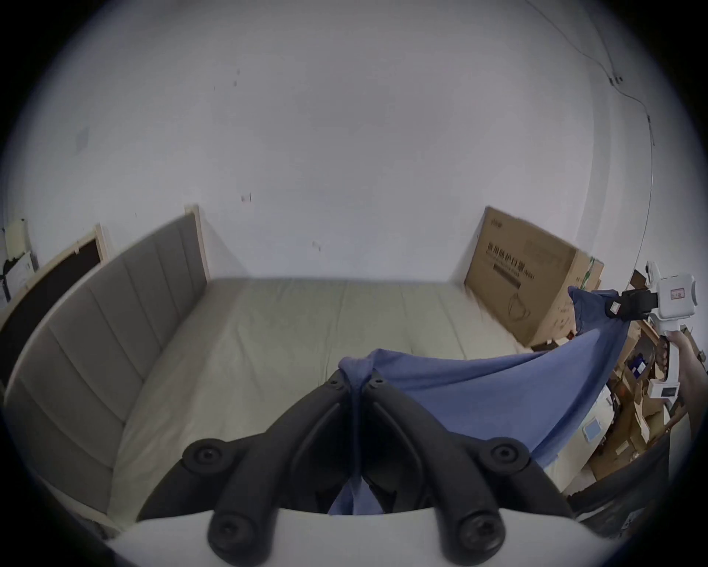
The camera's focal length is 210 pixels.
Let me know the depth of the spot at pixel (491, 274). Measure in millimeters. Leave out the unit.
1002
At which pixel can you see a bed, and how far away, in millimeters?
(306, 330), 726 mm
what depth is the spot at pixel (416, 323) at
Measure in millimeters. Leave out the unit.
828
